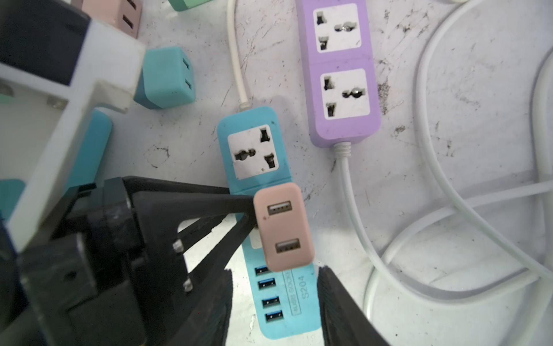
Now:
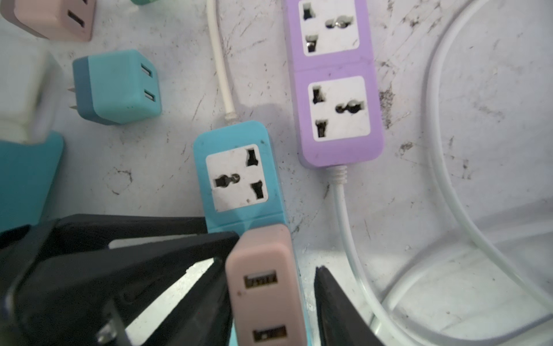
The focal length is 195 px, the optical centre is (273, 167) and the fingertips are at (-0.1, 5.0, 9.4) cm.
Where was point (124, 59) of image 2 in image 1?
[170, 54]
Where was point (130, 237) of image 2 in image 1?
[178, 191]
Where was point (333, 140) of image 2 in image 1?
[340, 119]
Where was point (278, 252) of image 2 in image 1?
[292, 188]
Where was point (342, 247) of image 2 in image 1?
[346, 211]
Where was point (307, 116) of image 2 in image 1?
[319, 100]
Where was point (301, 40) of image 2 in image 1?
[315, 40]
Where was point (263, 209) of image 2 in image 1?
[275, 175]
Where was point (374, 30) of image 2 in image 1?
[373, 34]
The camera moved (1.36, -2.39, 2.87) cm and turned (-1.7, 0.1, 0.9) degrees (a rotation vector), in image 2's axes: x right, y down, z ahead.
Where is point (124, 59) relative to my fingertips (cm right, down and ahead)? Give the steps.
Match in image 1: (170, 54)
Lens distortion: small
With the camera's turn undone = (170, 54) rotated by (1.7, -0.1, -0.9) degrees = (166, 48)
Parallax in x = 166 - 124 = 42 px
Pixels from centre = 166 - 273 = -107 px
Depth = (focal length * move right - pixels from centre * move ahead) / parallax = (195 * 1.36 - (-107) * 2.87) / 42 = (265.2 - (-307.09)) / 42 = 572.29 / 42 = 13.6 cm
Right of the camera ~ -10.4 cm
Down from the camera ~ -7.0 cm
From the fingertips = (right, down, depth) - fingertips = (-10.4, -7.0, 13.6) - (-0.1, 5.0, 9.4) = (-10.3, -12.0, 4.2) cm
Is that point where the fingertips would close? no
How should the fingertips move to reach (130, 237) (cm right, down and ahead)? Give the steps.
Match in image 1: (178, 191)
Lens distortion: small
With the camera's turn undone = (178, 191) rotated by (1.7, -0.1, -0.9) degrees = (178, 187)
Parallax in y = 187 - 237 = -50 px
Pixels from centre = 187 - 167 = 20 px
Depth = (focal length * move down - pixels from centre * move ahead) / parallax = (195 * (-2.39) - 20 * 2.87) / (-50) = (-466.05 - 57.4) / (-50) = -523.45 / (-50) = 10.5 cm
Right of the camera ~ -7.7 cm
Down from the camera ~ 3.5 cm
From the fingertips = (right, down, depth) - fingertips = (-7.7, 3.5, 10.5) - (-0.1, 5.0, 9.4) = (-7.6, -1.5, 1.1) cm
Is that point where the fingertips would close? no
